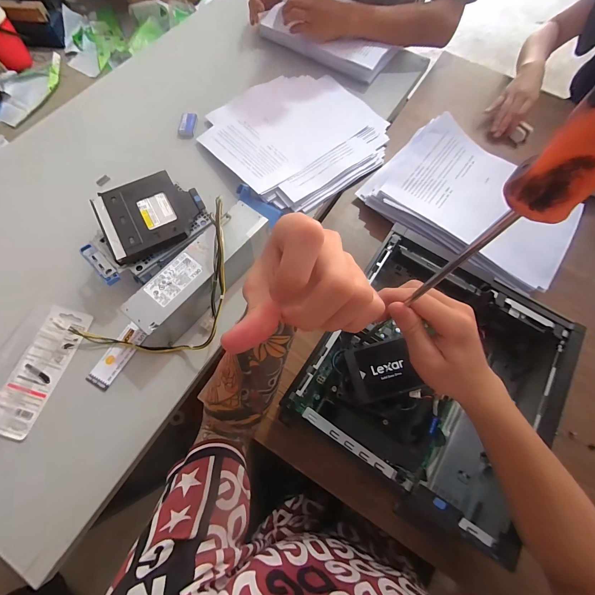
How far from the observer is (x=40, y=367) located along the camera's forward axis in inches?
16.49

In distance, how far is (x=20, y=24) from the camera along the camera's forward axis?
1767 millimetres

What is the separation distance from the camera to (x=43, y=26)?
1833 millimetres

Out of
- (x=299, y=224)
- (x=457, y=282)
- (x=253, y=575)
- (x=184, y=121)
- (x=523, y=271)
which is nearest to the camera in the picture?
(x=299, y=224)

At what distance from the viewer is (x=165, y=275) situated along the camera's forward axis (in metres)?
0.407

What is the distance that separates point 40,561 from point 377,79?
3.488 ft

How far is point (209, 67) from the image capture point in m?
0.687

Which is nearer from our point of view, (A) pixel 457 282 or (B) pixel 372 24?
(A) pixel 457 282

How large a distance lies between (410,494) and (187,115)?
0.764 meters

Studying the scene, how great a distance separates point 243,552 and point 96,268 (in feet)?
1.312

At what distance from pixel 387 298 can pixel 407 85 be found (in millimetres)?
721

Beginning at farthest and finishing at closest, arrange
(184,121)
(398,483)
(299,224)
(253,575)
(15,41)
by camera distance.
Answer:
(15,41) → (184,121) → (398,483) → (253,575) → (299,224)

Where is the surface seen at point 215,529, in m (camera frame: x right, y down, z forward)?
(-0.071, 0.201, 0.246)

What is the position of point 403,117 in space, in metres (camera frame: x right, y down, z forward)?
(0.240, -0.409, 0.659)

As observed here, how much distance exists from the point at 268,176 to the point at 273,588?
560 millimetres

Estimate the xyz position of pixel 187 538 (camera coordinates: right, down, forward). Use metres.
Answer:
(-0.090, 0.197, 0.231)

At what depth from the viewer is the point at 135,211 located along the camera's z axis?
456 millimetres

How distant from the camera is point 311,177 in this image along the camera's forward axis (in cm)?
54.7

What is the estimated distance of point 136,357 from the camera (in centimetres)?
43.2

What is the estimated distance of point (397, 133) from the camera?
2.089 ft

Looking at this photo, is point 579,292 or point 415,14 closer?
point 579,292

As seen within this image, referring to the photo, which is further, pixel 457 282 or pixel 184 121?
pixel 184 121

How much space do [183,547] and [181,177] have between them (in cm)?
56.6
